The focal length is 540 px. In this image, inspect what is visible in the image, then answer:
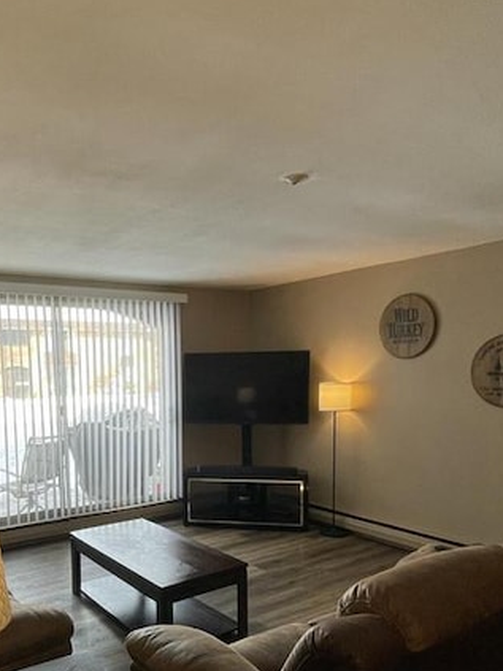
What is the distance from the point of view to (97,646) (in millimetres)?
2535

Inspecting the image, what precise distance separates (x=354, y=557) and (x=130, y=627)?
6.70ft

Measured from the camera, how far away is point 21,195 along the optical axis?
2.54 m

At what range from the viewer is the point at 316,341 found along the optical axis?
5323 millimetres

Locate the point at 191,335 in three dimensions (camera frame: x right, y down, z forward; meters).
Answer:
(-0.65, 0.05, 5.52)

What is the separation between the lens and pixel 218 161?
7.58ft

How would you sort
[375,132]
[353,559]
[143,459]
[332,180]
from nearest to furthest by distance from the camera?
[375,132], [332,180], [353,559], [143,459]

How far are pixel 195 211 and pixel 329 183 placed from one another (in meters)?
0.70

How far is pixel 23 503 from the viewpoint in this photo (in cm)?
423

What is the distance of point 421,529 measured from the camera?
171 inches

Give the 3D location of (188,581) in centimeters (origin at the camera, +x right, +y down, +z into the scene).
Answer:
(-33, 128, 256)

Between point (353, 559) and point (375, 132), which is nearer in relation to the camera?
point (375, 132)

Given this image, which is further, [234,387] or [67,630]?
[234,387]

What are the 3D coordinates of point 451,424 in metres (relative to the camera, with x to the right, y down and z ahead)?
(1.47, 0.73, 4.27)

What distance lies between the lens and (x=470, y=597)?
1.26 metres

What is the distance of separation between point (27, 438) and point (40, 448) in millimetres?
143

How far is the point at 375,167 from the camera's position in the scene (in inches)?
99.3

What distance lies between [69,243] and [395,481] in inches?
125

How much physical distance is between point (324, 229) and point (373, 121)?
146 cm

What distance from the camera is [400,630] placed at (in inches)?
44.2

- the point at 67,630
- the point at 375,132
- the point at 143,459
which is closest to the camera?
the point at 67,630

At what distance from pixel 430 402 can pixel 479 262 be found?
1.05 metres

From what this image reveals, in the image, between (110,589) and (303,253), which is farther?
(303,253)
